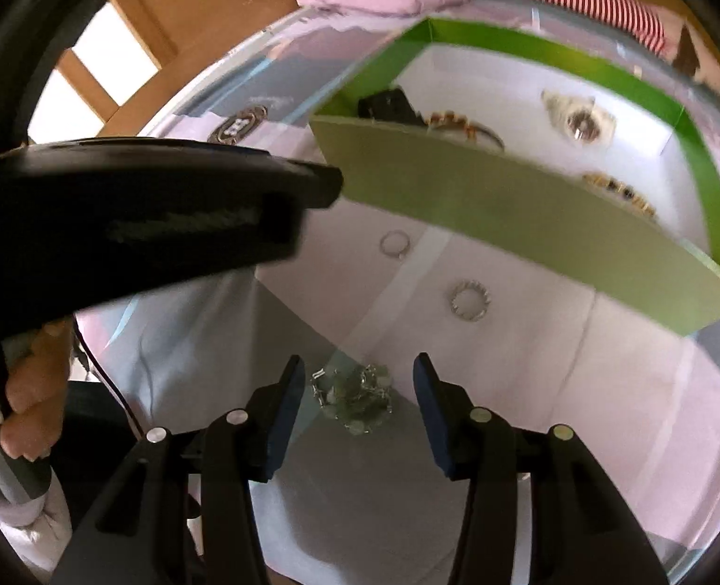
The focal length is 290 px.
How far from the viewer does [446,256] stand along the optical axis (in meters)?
0.165

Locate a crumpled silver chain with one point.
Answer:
(352, 396)

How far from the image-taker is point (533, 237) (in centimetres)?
13.1

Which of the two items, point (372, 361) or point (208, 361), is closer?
point (372, 361)

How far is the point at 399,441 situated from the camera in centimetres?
13.4

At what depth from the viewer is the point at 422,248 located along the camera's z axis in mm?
170

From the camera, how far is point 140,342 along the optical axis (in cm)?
19.8

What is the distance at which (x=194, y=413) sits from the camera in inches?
6.42

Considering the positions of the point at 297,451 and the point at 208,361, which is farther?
the point at 208,361

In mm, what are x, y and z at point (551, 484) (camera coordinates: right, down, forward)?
(48, 49, 49)

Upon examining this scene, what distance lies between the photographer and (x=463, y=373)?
13.9 centimetres

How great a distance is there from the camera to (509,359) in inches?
5.33

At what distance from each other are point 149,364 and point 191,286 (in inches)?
3.04

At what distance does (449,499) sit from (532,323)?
0.342ft

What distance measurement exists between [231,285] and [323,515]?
162mm

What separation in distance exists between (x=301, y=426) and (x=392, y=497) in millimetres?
64

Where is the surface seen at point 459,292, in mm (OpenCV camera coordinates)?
(56, 0, 155)

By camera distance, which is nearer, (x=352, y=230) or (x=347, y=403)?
(x=347, y=403)
